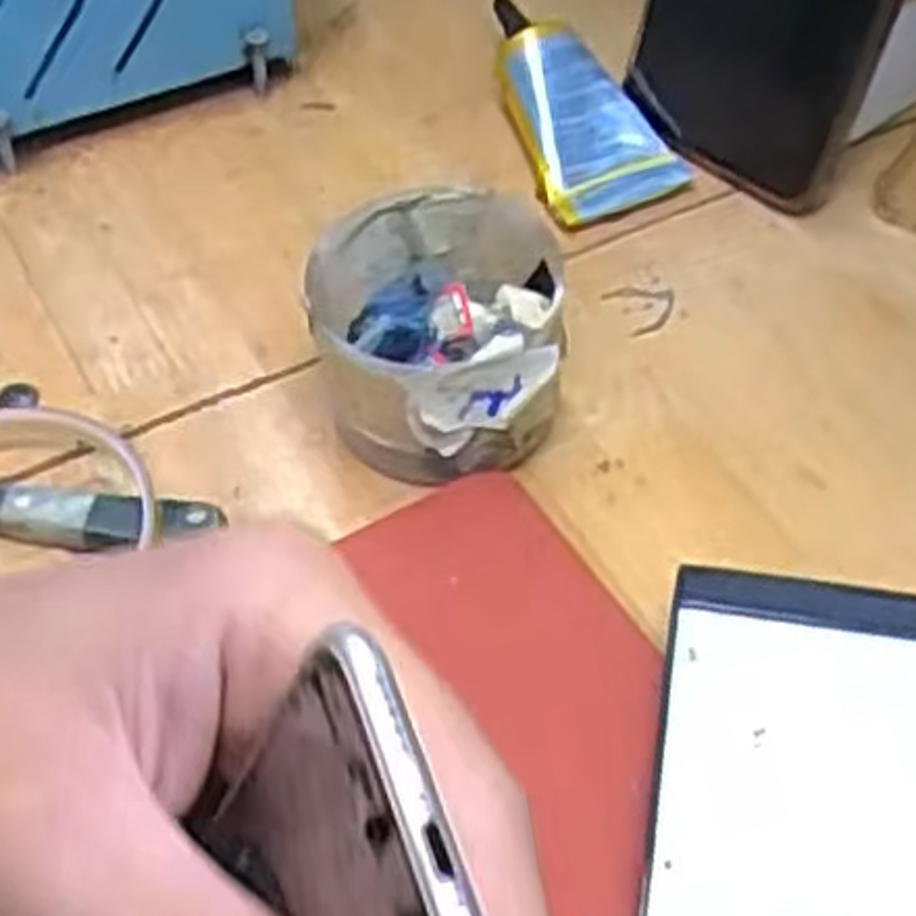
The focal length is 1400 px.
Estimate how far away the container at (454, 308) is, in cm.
37.4
